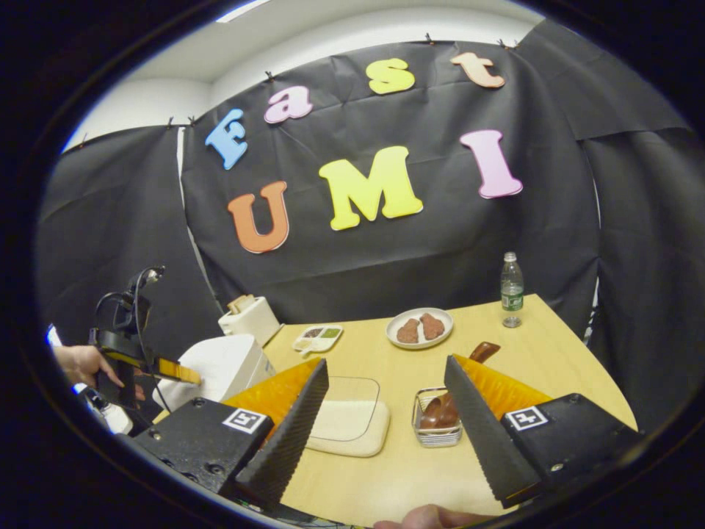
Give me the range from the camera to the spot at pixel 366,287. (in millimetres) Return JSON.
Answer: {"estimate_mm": 901}
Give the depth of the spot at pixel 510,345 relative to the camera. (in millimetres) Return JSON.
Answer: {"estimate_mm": 441}
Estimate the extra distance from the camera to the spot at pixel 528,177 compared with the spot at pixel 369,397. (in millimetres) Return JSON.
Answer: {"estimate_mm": 208}
